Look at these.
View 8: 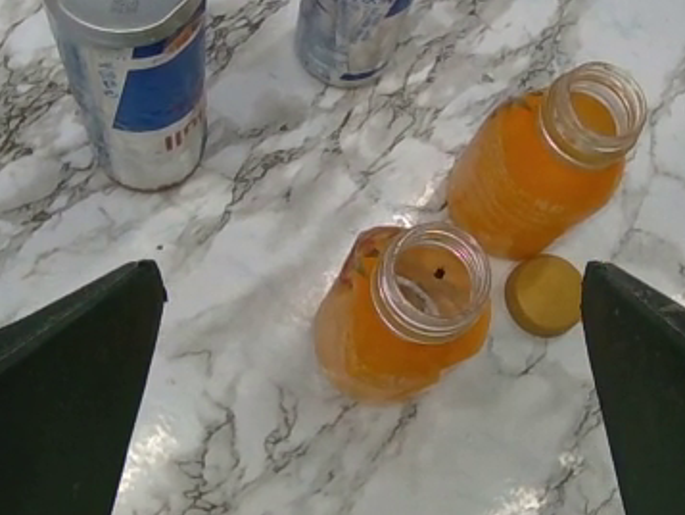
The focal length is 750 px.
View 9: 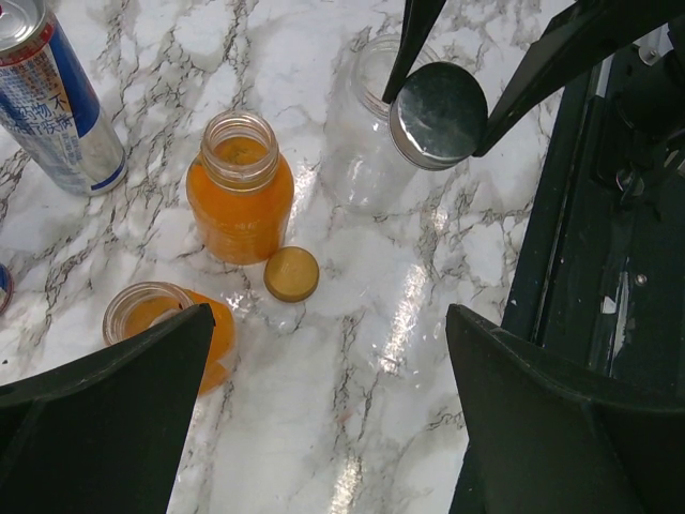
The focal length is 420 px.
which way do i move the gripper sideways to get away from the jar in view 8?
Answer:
left
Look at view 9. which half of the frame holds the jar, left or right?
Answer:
left
